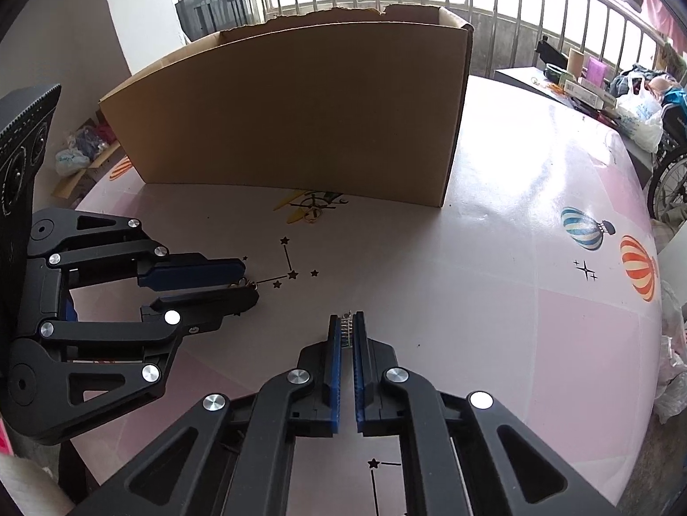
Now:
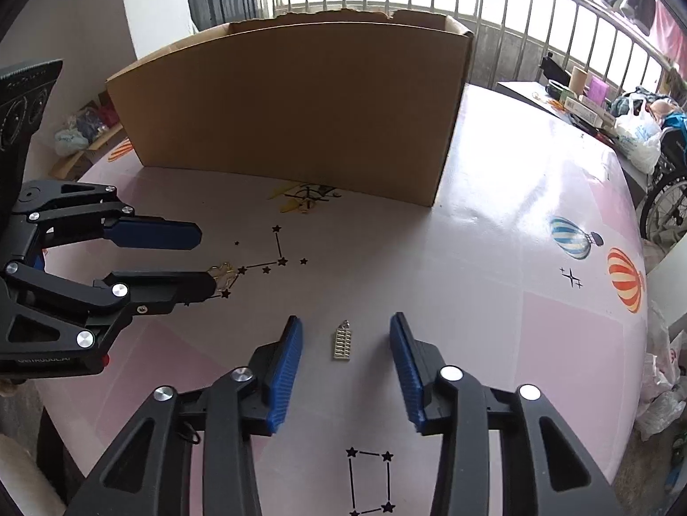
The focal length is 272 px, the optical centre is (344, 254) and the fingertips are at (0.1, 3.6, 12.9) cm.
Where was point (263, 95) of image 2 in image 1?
[261, 104]
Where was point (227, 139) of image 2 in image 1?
[228, 151]
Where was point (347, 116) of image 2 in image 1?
[349, 120]
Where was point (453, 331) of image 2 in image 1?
[470, 336]
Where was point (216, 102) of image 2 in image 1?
[214, 114]
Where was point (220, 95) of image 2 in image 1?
[218, 107]
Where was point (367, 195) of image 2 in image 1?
[374, 199]
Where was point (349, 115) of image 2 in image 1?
[352, 119]
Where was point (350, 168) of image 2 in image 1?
[356, 173]
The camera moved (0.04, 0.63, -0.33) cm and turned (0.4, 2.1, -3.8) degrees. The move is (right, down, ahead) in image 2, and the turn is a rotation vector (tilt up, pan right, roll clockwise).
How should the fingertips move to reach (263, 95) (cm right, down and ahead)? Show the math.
Match in image 1: (261, 104)
Lens distortion: too large to triangulate
Depth by eye ≈ 13.5 cm
Right of the camera ≈ -4.8 cm
Down from the camera ≈ -9.3 cm
Offset = (right, down, depth) − fingertips = (-4.8, -9.3, 13.5) − (0.1, 3.6, 12.9) = (-4.9, -12.9, 0.6) cm
Would the fingertips close on that exact spot? no
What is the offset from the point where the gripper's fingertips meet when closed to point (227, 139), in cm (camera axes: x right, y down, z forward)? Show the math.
Match in image 1: (228, 151)
Lens distortion: too large to triangulate
Depth by eye ≈ 17.3 cm
Right of the camera ≈ -8.6 cm
Down from the camera ≈ -8.4 cm
Offset = (right, down, depth) − fingertips = (-8.6, -8.4, 17.3) − (0.1, 3.6, 12.9) = (-8.7, -12.0, 4.4) cm
Would the fingertips close on that exact spot? no
